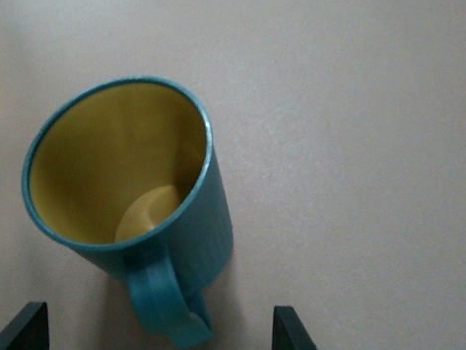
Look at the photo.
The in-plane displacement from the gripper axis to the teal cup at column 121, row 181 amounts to 2.8 cm left and 5.6 cm up.
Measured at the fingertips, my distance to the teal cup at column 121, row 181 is 9.3 cm.
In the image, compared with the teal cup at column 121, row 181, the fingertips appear lower.
